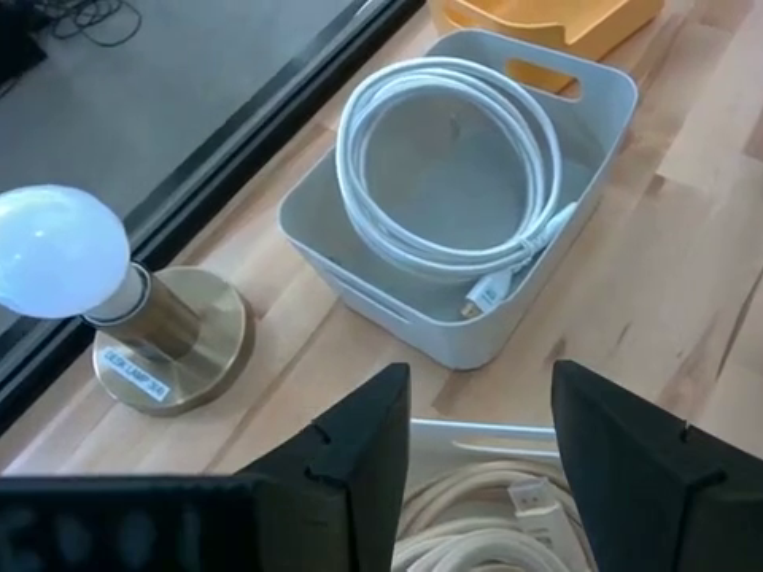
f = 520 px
- the round white bulb at pixel (50,253) ahead of fingertips along the gripper's axis: 0.107 metres
- sideways move to the round white bulb at pixel (50,253): 0.170 metres left
